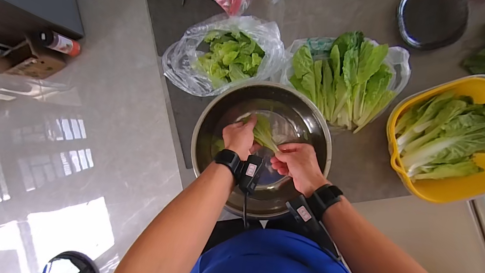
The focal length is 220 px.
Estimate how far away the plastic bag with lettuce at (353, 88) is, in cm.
51.3
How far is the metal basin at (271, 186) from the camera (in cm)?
53.4
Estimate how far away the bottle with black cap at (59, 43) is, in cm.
128.6
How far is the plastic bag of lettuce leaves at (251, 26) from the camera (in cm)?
50.9
